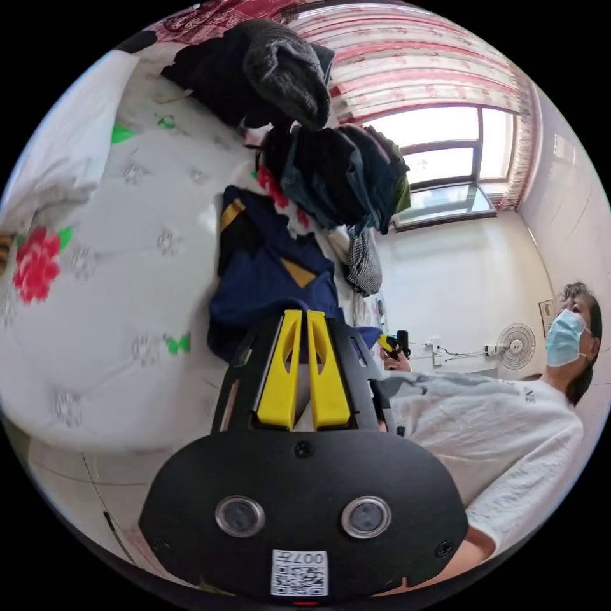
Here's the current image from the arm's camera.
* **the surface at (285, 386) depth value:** 3 in.
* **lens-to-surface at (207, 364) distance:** 8 in.
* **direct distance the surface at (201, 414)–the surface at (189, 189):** 12 in.
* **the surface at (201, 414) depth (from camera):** 7 in.
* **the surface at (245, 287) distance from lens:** 11 in.
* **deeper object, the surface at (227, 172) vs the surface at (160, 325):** The surface at (227, 172).
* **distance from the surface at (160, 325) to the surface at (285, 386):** 7 in.
